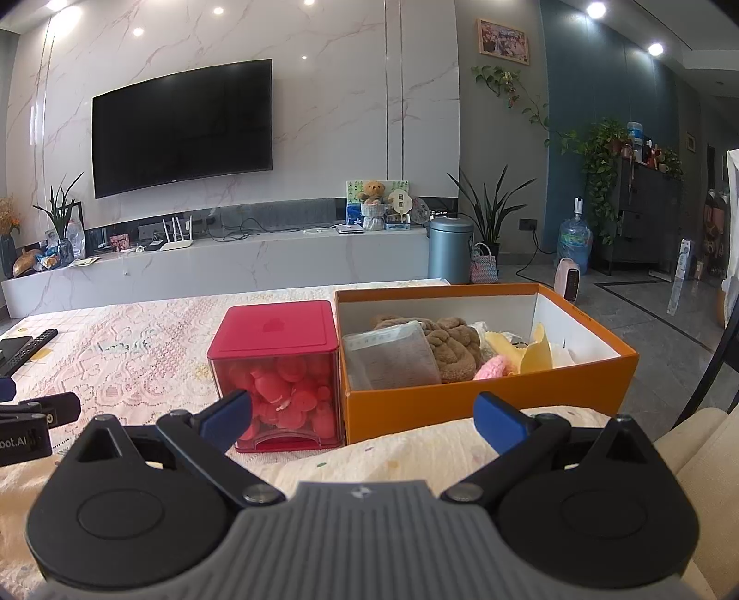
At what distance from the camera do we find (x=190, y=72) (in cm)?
145.6

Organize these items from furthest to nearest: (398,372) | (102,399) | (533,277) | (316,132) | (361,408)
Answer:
(533,277)
(316,132)
(102,399)
(398,372)
(361,408)

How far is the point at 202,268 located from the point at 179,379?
1.524 m

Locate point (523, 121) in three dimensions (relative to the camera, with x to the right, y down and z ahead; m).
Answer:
(1.121, -1.352, 1.993)

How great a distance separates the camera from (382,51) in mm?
1687

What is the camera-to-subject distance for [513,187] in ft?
7.156

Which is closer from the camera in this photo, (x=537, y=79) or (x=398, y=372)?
(x=398, y=372)

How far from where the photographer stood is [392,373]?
314 mm

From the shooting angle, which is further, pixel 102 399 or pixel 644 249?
pixel 644 249

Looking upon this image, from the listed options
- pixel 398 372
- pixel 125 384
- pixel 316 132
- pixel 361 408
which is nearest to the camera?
pixel 361 408

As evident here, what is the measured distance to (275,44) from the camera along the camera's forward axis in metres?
1.557

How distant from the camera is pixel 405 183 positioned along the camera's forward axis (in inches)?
80.57

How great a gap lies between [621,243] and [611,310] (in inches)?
38.09

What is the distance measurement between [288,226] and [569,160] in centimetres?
213.8

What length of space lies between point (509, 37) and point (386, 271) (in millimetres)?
1981

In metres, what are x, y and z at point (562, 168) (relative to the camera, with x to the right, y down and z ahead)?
(1.504, -1.093, 2.152)

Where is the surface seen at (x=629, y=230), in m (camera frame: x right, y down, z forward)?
(2.127, -0.659, 2.119)

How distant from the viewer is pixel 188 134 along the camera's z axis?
1.612m

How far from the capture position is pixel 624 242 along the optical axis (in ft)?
7.138

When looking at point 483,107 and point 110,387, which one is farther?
point 483,107

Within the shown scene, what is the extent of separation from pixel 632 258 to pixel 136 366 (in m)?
3.230

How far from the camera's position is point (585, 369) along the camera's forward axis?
254 mm

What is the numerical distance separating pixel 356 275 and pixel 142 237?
140.5 cm
